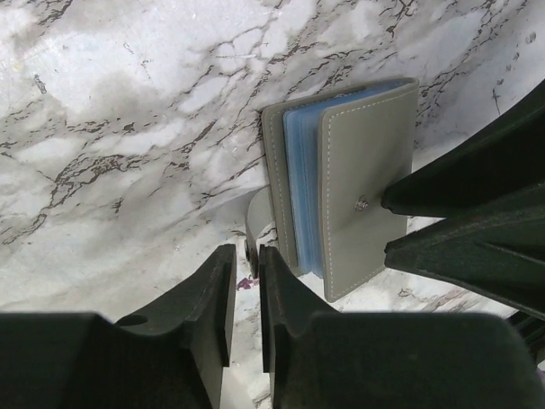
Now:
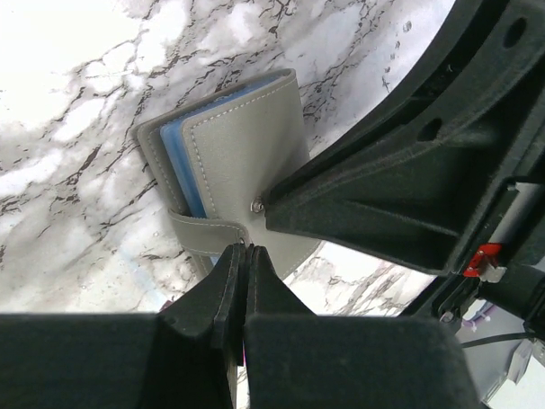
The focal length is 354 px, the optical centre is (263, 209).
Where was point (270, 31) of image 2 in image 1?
[387, 30]
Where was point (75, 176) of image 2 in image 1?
[190, 146]
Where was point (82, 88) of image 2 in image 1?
[211, 66]
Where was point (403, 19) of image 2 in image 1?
[527, 29]
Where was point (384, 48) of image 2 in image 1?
[501, 59]
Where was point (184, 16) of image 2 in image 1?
[310, 9]
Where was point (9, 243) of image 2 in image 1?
[126, 196]
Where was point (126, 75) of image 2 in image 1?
[250, 58]
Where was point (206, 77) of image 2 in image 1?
[319, 69]
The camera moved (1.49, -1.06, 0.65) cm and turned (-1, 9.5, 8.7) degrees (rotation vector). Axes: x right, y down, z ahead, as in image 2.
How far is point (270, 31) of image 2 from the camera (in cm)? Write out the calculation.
Same point in image 1: (387, 30)
Lens distortion: small
With the camera's turn undone = (387, 30) rotated by (1, -9.5, -8.7) degrees = (298, 17)
Shift in x = 298 - 270 = 28 px
Pixels from centre = 298 - 263 = 35 px
Depth = (focal length * move right - pixels from centre * move ahead) / shift = (354 * 1.49 - 35 * 0.65) / 28 = (527.46 - 22.75) / 28 = 504.71 / 28 = 18.0 cm
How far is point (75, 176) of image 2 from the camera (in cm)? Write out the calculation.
Same point in image 1: (190, 146)
Lens distortion: small
With the camera's turn undone = (190, 146) rotated by (1, -9.5, -8.7) degrees = (116, 153)
Shift in x = 116 - 75 = 41 px
Pixels from centre = 116 - 263 = -147 px
Depth = (focal length * move right - pixels from centre * move ahead) / shift = (354 * 1.49 - (-147) * 0.65) / 41 = (527.46 - (-95.55)) / 41 = 623.01 / 41 = 15.2 cm
